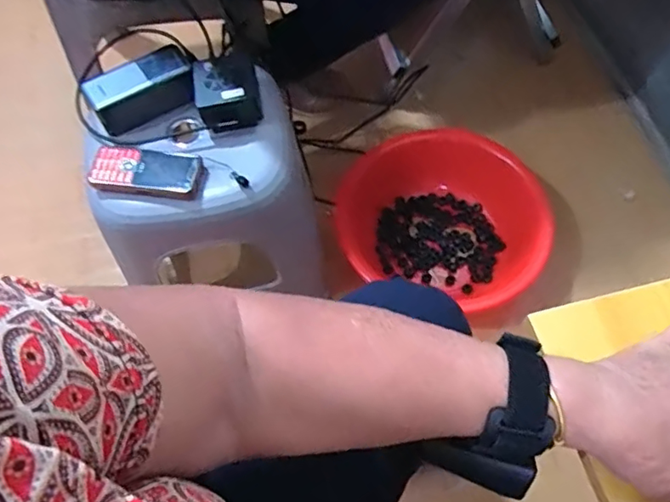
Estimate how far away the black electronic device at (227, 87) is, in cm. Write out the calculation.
Edge pixels: (229, 52), (228, 131)
True size ≈ 10.1 cm
Size in the image = √((229 − 228)² + (131 − 52)²) = 79 px
Focal length ≈ 540 px
Depth = focal length × true size / size in the image = 540 × 10.1 / 79 = 69.0 cm
